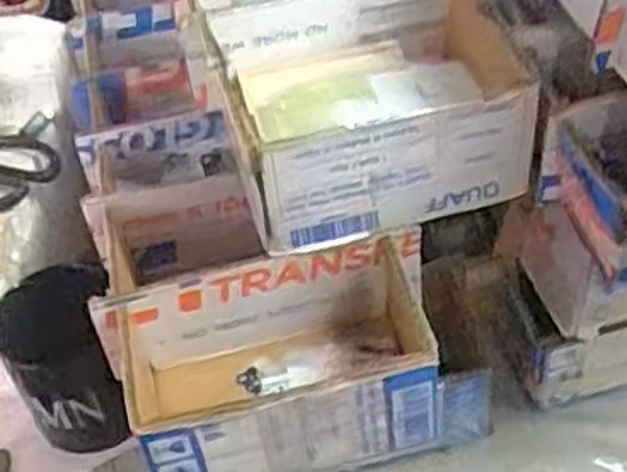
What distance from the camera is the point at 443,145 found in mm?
489

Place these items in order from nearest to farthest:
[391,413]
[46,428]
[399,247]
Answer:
[391,413] → [399,247] → [46,428]

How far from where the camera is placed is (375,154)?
48.2cm

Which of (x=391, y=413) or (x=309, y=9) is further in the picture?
(x=309, y=9)

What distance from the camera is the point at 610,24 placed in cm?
44.2

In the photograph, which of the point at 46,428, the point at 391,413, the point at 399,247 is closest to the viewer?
the point at 391,413

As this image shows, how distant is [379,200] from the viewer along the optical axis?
1.666 feet

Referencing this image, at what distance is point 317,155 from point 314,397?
11.9cm

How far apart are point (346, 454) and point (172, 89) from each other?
0.296 metres

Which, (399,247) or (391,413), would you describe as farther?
(399,247)

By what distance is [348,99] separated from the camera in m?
0.561

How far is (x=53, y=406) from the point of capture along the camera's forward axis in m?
0.585

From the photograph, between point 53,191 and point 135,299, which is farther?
point 53,191

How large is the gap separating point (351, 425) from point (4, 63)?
389mm

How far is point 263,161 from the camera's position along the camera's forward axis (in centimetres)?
46.5

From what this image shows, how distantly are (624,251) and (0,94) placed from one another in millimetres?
451

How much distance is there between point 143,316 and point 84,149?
0.449 feet

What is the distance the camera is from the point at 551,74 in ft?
1.708

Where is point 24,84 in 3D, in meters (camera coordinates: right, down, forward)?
(-0.207, -0.109, 0.688)

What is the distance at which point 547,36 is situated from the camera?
507mm

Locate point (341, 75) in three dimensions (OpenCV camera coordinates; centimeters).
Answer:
(1.7, -9.6, 56.7)

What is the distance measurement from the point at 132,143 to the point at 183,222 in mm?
64

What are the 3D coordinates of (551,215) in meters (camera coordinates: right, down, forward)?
(0.139, -0.012, 0.552)
